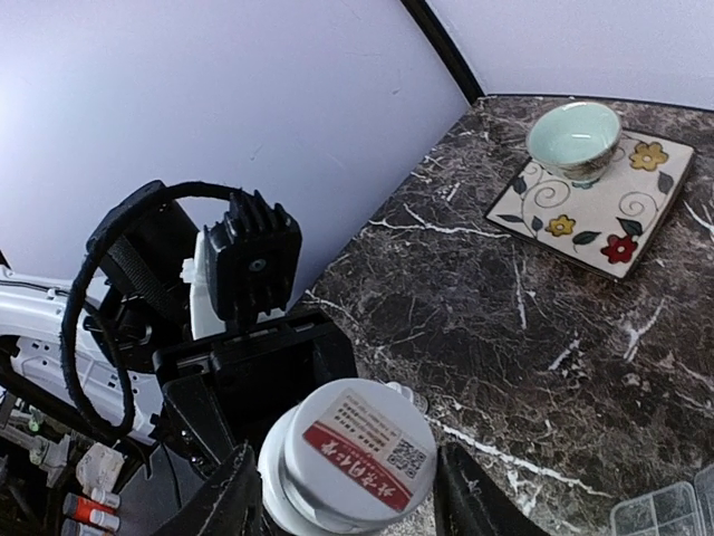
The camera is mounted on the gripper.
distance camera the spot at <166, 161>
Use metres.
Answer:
0.530 m.
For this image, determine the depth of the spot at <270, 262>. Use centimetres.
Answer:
14.8 cm.
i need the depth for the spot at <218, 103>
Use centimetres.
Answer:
53.7 cm.
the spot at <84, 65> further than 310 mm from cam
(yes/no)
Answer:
Yes.
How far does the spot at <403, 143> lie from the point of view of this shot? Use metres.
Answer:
0.701 m.
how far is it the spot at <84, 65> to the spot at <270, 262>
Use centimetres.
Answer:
54.4 cm.
